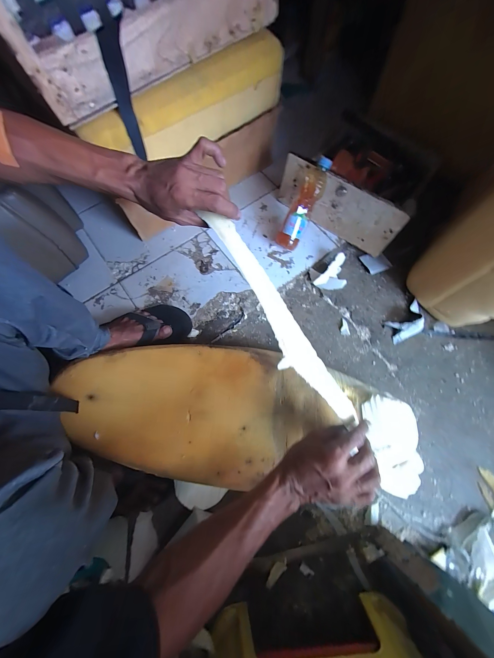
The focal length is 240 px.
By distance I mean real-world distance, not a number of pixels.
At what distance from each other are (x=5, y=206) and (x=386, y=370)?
874mm

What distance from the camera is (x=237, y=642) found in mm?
400

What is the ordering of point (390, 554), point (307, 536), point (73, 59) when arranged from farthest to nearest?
point (307, 536), point (390, 554), point (73, 59)

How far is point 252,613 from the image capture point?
44.4cm

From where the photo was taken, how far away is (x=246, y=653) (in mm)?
364

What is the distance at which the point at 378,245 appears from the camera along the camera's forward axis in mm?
664

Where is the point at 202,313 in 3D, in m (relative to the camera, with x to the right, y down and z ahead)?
(-0.125, -0.043, 0.654)

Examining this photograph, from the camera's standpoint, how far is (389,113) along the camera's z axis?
765 mm

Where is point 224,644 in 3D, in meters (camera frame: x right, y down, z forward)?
(-0.039, 0.553, 0.412)

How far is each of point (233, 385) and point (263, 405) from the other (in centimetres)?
7.7

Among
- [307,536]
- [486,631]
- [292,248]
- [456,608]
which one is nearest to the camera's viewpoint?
[486,631]

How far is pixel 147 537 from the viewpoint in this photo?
491mm

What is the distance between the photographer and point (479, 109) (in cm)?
70.2

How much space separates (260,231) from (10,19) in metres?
0.562

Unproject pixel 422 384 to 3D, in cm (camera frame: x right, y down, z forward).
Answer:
(44.5, 14.0, 59.6)

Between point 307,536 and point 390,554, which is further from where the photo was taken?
point 307,536

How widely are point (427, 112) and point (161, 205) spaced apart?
96.4 cm

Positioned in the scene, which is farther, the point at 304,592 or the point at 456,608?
the point at 304,592

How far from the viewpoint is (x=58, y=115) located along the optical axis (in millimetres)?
405

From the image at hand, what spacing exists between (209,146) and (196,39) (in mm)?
325

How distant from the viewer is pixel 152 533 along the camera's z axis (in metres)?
0.495

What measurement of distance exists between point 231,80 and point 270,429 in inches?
29.94

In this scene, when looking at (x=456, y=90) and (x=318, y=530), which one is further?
(x=456, y=90)
